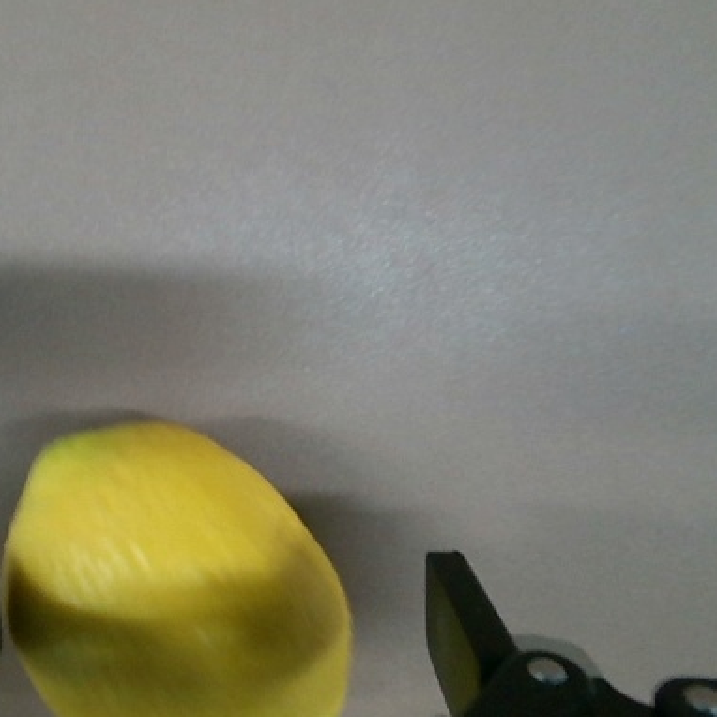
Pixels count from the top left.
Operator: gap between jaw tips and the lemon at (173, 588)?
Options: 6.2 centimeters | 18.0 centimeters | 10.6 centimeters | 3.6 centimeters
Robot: 3.6 centimeters
